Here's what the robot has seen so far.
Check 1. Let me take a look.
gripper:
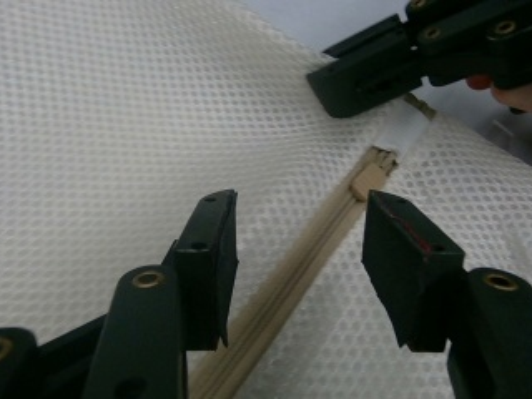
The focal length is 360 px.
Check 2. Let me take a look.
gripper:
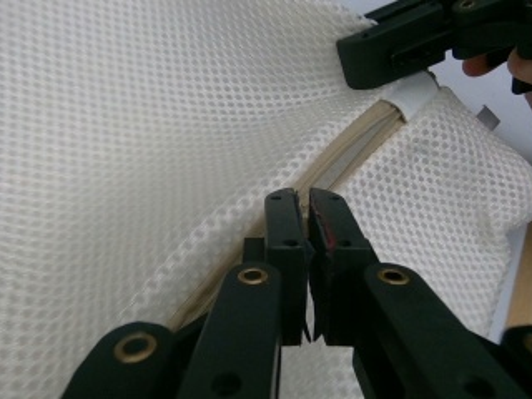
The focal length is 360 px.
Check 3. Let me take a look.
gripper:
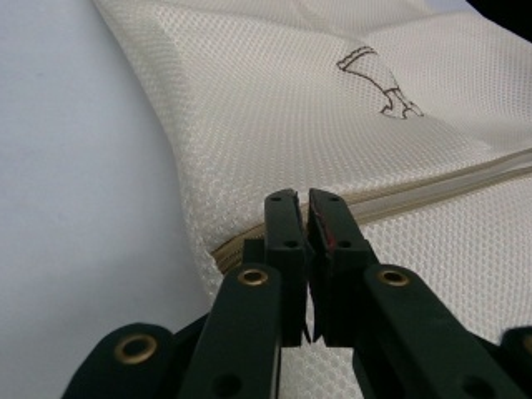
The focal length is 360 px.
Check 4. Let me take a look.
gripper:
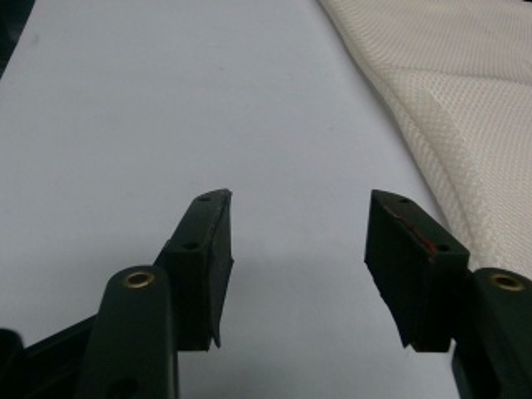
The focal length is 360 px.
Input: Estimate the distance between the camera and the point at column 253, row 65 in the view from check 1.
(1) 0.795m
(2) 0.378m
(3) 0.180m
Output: (3)
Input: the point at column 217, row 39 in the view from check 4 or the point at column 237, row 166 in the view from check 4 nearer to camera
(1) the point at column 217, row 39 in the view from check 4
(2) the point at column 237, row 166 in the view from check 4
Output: (2)
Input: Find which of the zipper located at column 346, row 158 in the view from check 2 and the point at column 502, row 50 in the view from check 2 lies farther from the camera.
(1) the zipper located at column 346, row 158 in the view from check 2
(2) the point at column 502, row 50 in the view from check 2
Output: (2)
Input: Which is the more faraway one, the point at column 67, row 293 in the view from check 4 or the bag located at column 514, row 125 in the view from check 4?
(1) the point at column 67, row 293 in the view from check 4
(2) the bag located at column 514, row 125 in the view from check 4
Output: (2)
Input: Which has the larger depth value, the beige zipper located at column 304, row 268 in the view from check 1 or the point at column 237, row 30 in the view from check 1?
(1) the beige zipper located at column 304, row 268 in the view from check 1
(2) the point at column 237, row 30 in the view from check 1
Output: (2)
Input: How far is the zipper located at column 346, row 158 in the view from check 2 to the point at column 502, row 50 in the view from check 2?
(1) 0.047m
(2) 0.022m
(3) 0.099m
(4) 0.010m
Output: (3)
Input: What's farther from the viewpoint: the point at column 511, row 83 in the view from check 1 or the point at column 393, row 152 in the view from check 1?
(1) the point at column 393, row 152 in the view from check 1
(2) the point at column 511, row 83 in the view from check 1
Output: (1)
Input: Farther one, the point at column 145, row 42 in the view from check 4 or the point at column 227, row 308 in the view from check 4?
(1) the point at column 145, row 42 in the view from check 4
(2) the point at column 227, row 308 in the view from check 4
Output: (1)
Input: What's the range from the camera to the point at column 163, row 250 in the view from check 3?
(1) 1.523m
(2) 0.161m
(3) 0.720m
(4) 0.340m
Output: (2)
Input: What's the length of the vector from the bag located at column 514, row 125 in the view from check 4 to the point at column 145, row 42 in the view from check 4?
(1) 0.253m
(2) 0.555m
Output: (1)
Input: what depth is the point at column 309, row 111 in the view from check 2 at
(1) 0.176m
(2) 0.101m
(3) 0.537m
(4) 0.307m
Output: (1)
